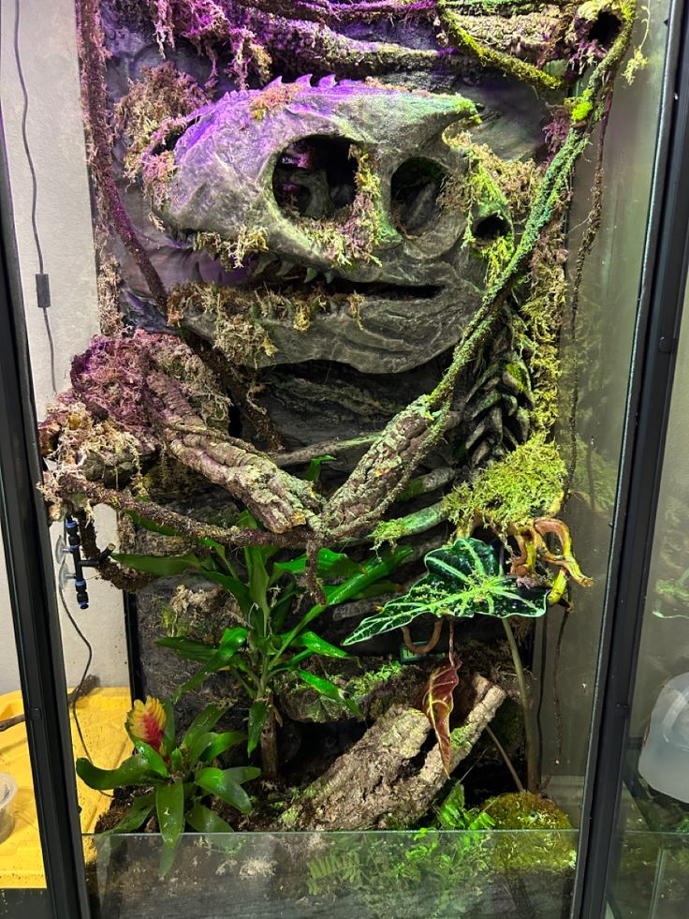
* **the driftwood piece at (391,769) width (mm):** 99
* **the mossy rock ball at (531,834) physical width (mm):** 79
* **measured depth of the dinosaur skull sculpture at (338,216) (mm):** 653
